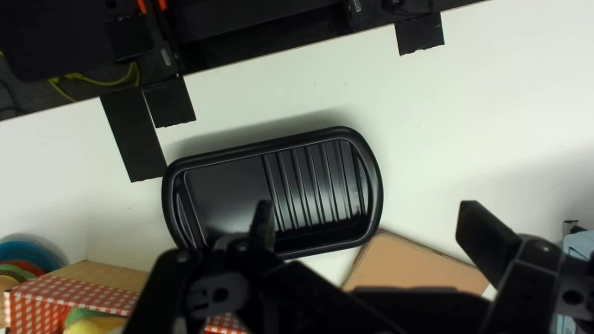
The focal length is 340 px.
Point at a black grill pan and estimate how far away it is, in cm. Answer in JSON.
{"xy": [223, 195], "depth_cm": 42.1}
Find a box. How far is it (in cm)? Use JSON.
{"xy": [79, 295], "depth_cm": 36.3}
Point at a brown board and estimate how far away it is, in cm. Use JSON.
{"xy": [413, 265], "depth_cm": 44.2}
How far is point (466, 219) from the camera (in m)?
0.149
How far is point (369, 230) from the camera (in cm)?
40.8
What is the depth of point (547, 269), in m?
0.102
